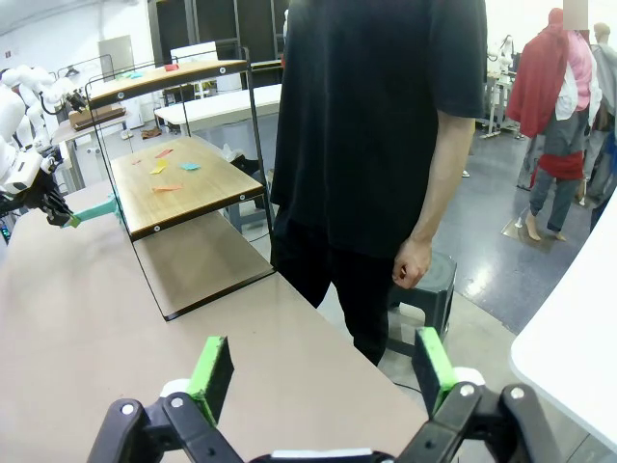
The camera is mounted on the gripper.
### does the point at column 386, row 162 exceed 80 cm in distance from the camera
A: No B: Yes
A: No

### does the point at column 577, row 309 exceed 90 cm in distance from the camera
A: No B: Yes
A: No

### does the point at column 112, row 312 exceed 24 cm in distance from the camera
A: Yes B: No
A: Yes

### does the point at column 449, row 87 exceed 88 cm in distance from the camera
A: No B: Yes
A: No

